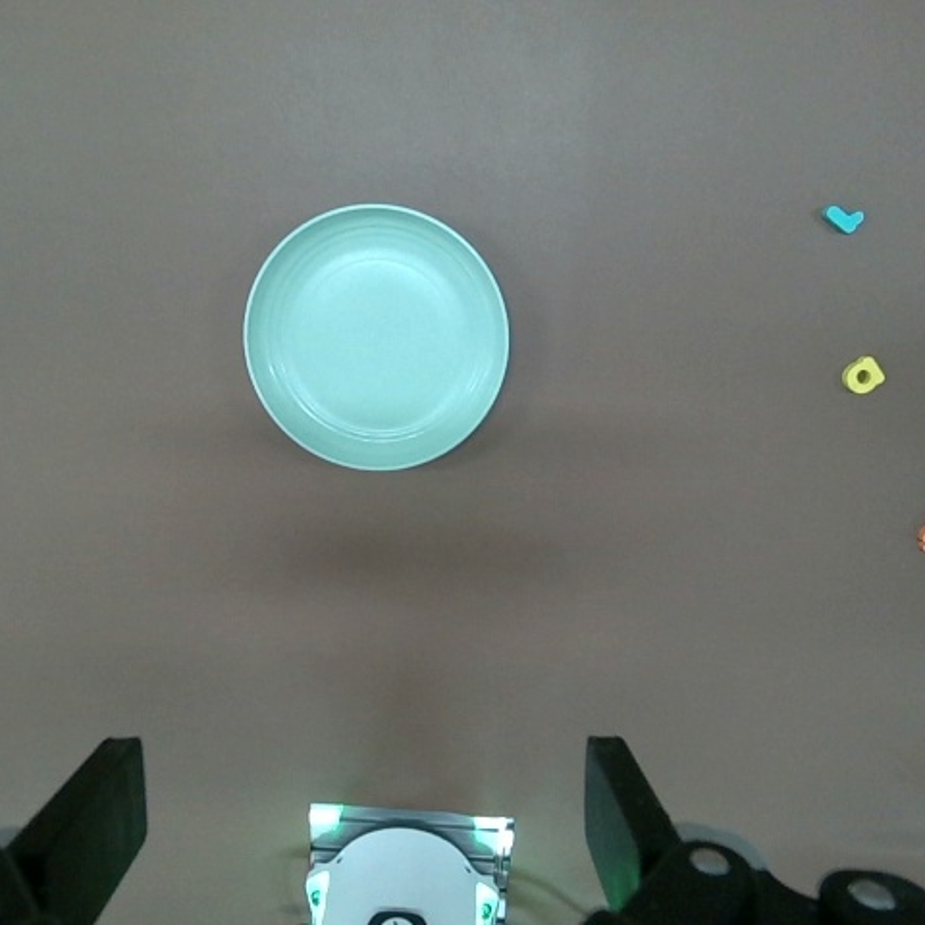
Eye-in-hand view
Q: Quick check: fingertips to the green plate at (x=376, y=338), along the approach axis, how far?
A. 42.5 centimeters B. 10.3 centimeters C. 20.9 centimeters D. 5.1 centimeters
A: A
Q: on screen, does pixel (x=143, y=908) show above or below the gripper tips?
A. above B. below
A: B
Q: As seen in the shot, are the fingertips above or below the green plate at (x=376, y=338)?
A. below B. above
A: A
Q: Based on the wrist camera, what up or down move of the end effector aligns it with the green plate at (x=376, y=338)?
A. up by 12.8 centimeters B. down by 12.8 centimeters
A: A
